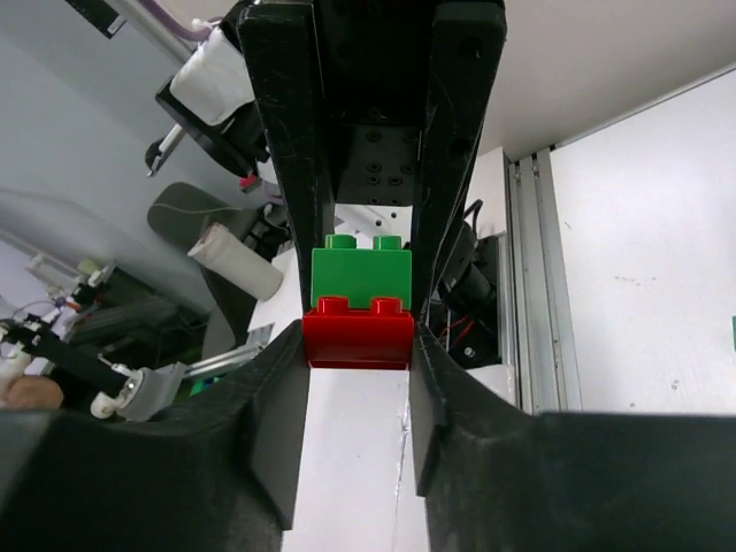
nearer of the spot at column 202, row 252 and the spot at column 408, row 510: The spot at column 408, row 510
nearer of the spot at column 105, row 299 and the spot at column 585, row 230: The spot at column 585, row 230
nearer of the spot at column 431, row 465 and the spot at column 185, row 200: The spot at column 431, row 465
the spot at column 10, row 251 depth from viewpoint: 2395 millimeters
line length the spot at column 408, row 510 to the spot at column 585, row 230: 395 millimeters
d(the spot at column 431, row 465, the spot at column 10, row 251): 3054 millimeters
